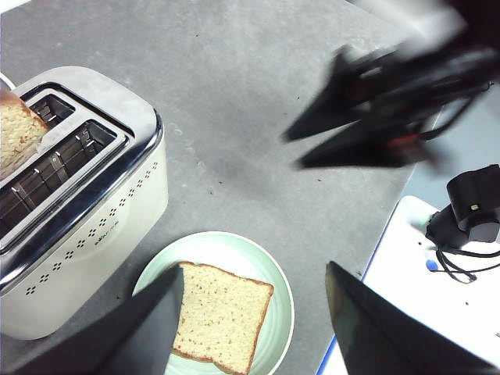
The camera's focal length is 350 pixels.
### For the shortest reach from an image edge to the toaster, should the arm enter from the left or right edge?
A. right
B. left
B

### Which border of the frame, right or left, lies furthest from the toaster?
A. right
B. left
A

